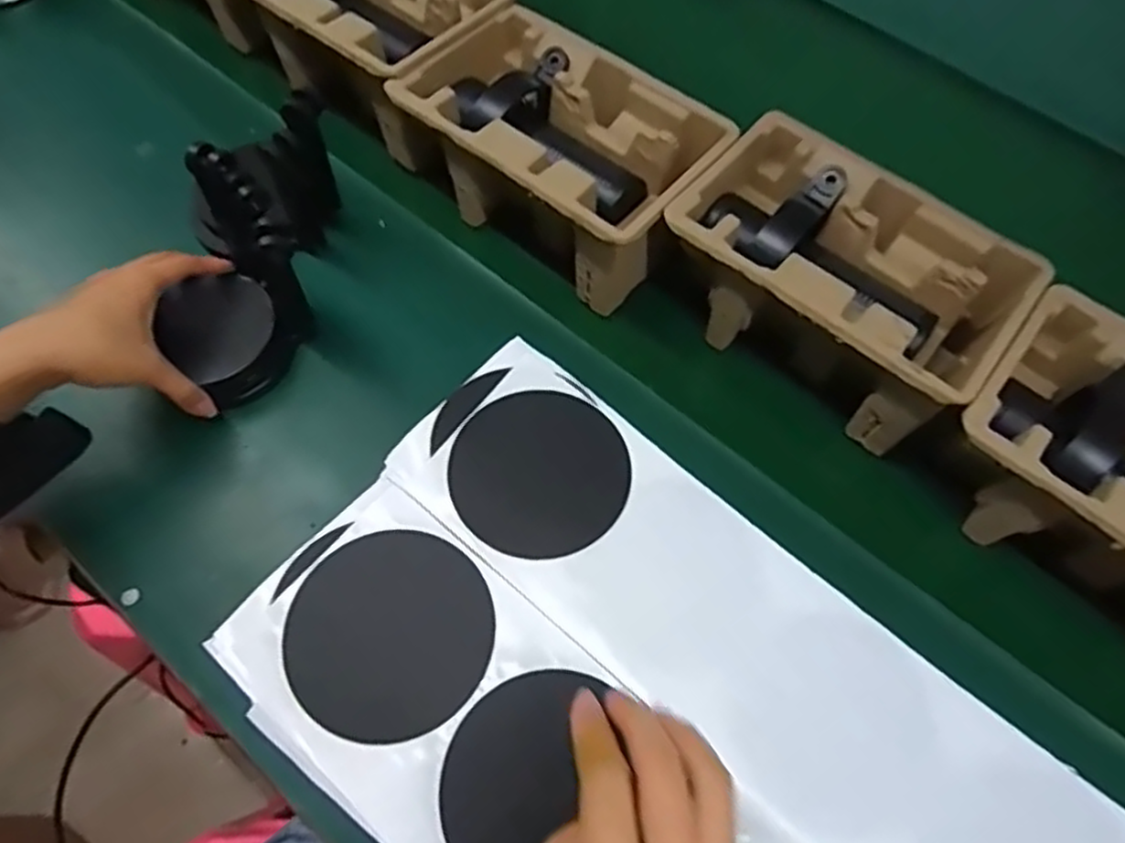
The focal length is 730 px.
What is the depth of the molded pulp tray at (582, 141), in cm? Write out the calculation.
Opposite edges: (388, 79), (655, 255)
Physical size: about 25.2 cm
Size in pixels = sqrt((655 - 388)^2 + (255 - 79)^2) = 320 px
Depth = focal length * physical size / size in pixels = 730 * 25.2 / 320 = 57.5 cm
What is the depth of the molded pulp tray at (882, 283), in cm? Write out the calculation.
Opposite edges: (676, 197), (978, 391)
Physical size: about 25.9 cm
Size in pixels = sqrt((978 - 676)^2 + (391 - 197)^2) = 359 px
Depth = focal length * physical size / size in pixels = 730 * 25.9 / 359 = 52.7 cm
